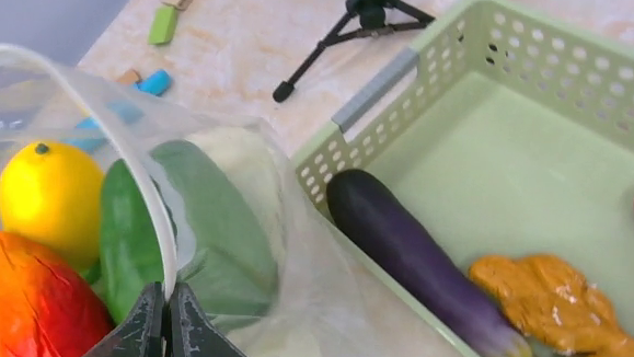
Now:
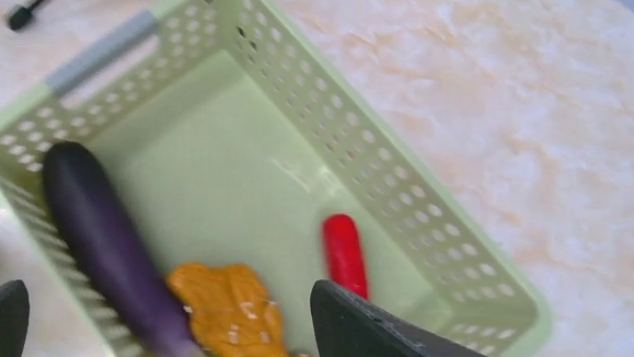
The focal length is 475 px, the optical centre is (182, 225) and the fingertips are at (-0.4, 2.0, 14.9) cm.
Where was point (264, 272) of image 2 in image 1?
[572, 259]
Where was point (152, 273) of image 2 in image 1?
[452, 267]
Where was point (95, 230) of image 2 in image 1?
[391, 235]
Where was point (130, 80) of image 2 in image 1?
[395, 111]
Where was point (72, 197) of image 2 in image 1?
[363, 211]
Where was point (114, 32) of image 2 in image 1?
[382, 71]
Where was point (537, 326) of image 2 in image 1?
out of view
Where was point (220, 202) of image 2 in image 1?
[503, 201]
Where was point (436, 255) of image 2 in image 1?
out of view
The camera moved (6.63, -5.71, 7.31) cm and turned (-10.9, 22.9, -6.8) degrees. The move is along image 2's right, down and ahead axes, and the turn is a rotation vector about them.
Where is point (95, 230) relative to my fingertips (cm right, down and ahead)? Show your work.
In image 1: (391, 235)
Lens distortion: small
Corrected for the turn = (391, 235) rotated by (10.9, -22.9, 6.8) degrees = (193, 158)
Shift in x = 193 - 95 = 98 px
Pixels from centre = 193 - 182 = 11 px
Depth = (focal length * move right - pixels from centre * move ahead) / shift = (475 * 6.63 - 11 * 7.31) / 98 = (3149.25 - 80.41) / 98 = 3068.84 / 98 = 31.3 cm
Right of the camera = (x - centre x) * depth / focal length = (95 - 182) * 31.3 / 475 = -5.7 cm
Down from the camera = (y - centre y) * depth / focal length = (230 - 225) * 31.3 / 475 = 0.3 cm
From the fingertips = (right, down, depth) - fingertips = (-5.7, 0.3, 31.3) - (-0.4, 2.0, 14.9) = (-5.3, -1.7, 16.4) cm
Between the fingers? no
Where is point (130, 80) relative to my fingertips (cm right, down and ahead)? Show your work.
In image 1: (395, 111)
Lens distortion: small
Corrected for the turn = (395, 111) rotated by (10.9, -22.9, 6.8) degrees = (215, 40)
Shift in x = 215 - 130 = 85 px
Pixels from centre = 215 - 182 = 33 px
Depth = (focal length * move right - pixels from centre * move ahead) / shift = (475 * 6.63 - 33 * 7.31) / 85 = (3149.25 - 241.23) / 85 = 2908.02 / 85 = 34.2 cm
Right of the camera = (x - centre x) * depth / focal length = (130 - 182) * 34.2 / 475 = -3.7 cm
Down from the camera = (y - centre y) * depth / focal length = (80 - 225) * 34.2 / 475 = -10.4 cm
From the fingertips = (right, down, depth) - fingertips = (-3.7, -10.4, 34.2) - (-0.4, 2.0, 14.9) = (-3.3, -12.4, 19.3) cm
Between the fingers? no
